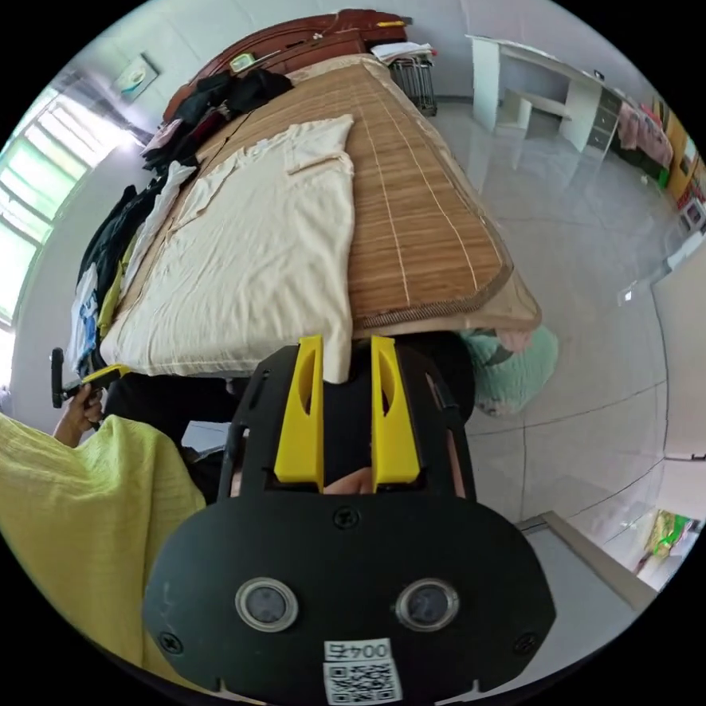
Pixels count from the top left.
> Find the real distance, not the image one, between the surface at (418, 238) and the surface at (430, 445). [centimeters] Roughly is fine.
26 centimeters.
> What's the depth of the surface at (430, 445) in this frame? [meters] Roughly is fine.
0.07 meters.
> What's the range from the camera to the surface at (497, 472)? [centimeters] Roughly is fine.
70 centimeters.
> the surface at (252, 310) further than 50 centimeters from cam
No.
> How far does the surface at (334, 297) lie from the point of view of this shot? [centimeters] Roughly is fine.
24 centimeters.
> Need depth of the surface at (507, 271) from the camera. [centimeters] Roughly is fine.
21 centimeters.
